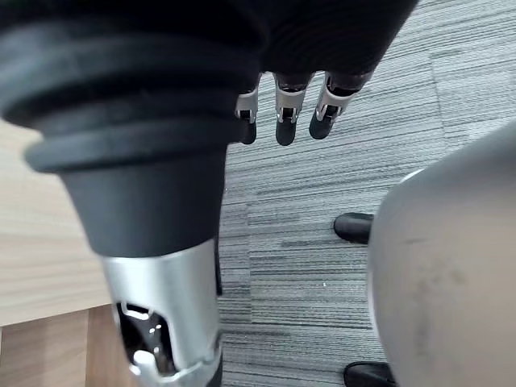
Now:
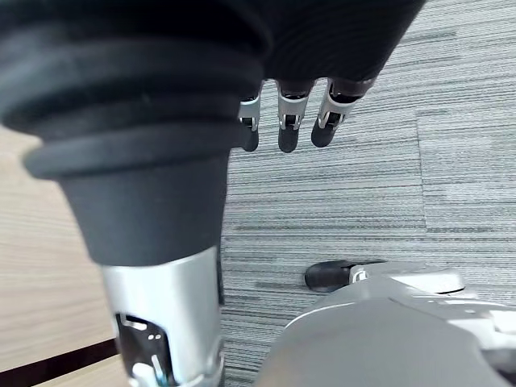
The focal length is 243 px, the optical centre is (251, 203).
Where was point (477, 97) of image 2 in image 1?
[491, 33]
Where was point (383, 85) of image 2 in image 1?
hidden
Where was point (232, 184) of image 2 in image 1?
[248, 151]
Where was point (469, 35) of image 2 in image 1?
out of view
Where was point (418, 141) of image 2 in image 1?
[434, 84]
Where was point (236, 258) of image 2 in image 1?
[259, 222]
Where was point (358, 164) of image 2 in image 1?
[374, 115]
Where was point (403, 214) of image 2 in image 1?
[426, 158]
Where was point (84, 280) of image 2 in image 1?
hidden
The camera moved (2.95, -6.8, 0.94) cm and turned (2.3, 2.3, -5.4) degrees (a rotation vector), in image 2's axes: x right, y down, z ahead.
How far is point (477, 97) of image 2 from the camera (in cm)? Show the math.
In image 1: (491, 33)
Lens distortion: too large to triangulate
Estimated depth ≈ 58.5 cm
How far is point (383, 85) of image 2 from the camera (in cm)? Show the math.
In image 1: hidden, so can't triangulate
Estimated depth ≈ 65.2 cm
